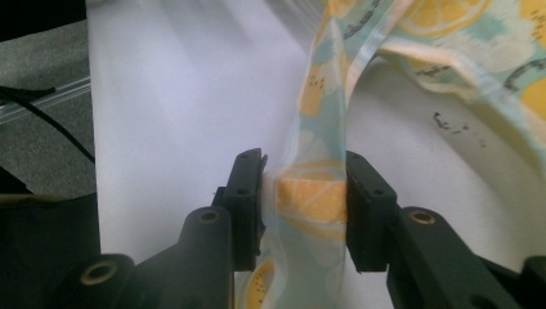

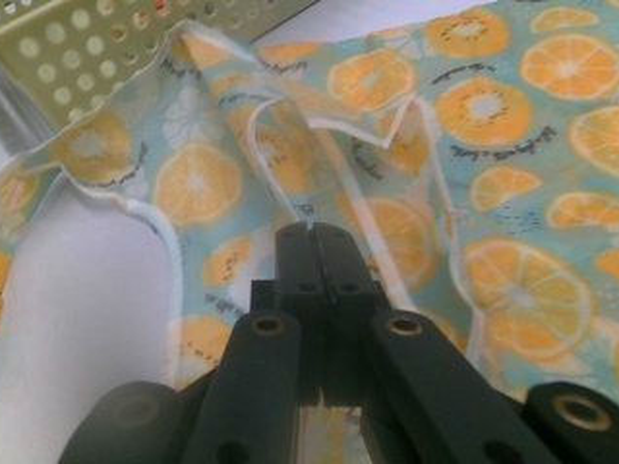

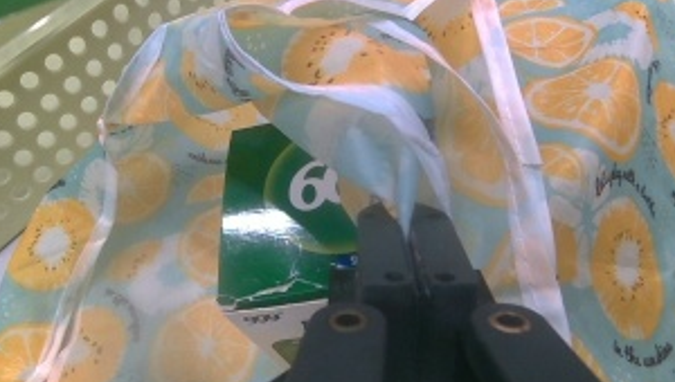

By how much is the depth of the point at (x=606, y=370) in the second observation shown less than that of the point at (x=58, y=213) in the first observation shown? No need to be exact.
132 mm
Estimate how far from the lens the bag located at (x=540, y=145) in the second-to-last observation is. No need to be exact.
203 mm
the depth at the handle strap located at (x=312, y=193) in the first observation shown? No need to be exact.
80 mm
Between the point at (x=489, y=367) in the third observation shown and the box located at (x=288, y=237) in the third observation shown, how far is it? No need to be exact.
96 mm
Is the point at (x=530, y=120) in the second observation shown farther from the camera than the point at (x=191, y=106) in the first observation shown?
Yes
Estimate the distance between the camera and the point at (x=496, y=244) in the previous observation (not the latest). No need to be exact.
178 mm
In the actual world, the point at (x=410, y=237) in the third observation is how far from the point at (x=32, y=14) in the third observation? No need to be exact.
427 mm
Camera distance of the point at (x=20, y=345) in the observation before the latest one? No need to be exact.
180 mm
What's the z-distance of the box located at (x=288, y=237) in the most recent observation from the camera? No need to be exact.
151 mm
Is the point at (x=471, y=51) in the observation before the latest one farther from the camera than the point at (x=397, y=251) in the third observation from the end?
Yes
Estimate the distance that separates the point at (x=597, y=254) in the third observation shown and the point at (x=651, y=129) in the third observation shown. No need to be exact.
64 mm
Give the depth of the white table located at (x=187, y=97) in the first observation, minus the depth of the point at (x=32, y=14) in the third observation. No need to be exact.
-217 mm
